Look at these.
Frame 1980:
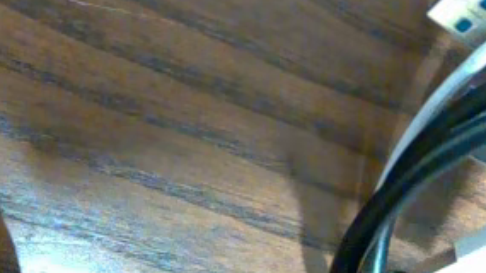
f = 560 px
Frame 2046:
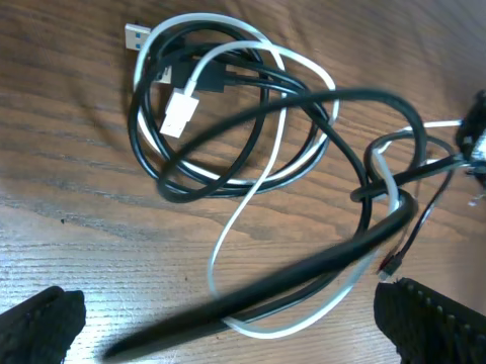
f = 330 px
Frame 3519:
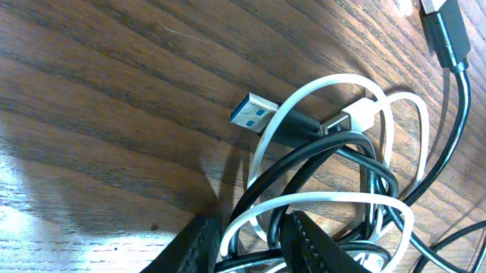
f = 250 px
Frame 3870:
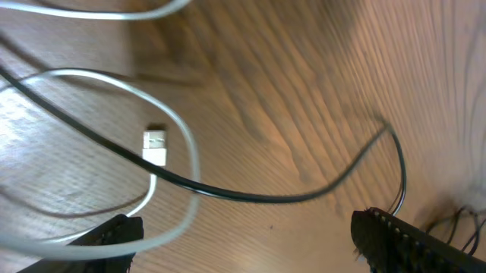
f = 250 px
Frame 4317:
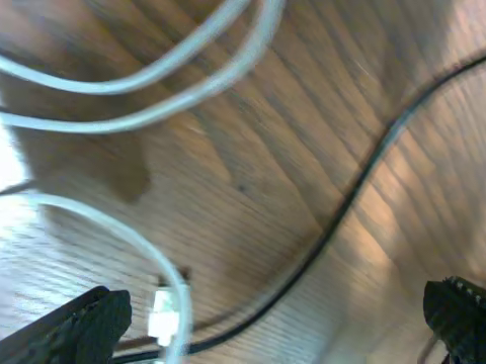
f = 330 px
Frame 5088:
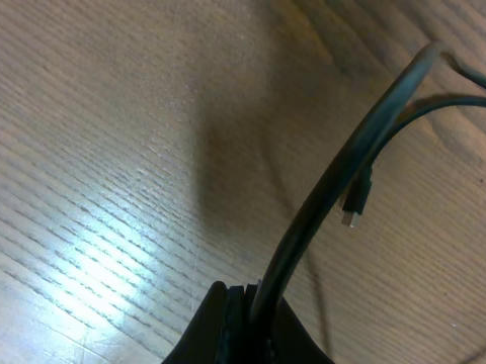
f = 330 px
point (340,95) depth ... 17.1 cm
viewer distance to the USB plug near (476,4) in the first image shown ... 10.8 cm
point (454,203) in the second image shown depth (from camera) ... 35.4 cm
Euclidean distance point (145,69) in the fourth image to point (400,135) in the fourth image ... 27.5 cm
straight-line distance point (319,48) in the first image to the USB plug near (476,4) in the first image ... 3.2 cm
